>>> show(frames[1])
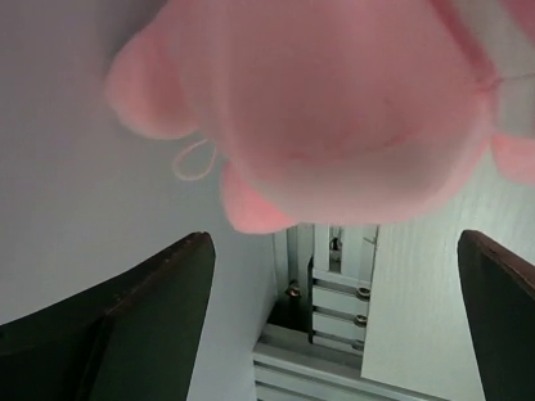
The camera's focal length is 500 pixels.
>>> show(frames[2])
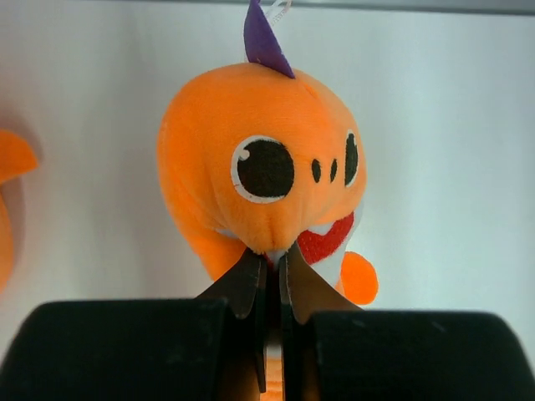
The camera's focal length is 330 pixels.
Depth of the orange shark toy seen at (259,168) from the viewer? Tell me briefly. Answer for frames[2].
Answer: The depth is 10.7 centimeters.
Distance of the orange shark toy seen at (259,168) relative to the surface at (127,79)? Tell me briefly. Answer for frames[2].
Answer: It's about 18.8 centimeters.
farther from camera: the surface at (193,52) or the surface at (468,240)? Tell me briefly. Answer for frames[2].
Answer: Looks like the surface at (468,240).
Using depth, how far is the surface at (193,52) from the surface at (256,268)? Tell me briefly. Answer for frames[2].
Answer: It's about 21.2 centimeters.
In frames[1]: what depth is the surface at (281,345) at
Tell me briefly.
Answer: I'd estimate 39.0 centimeters.
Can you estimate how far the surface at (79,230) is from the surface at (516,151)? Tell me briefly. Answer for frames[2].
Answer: They're about 41.6 centimeters apart.
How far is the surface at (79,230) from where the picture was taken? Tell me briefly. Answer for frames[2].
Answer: Somewhere near 24.0 centimeters.
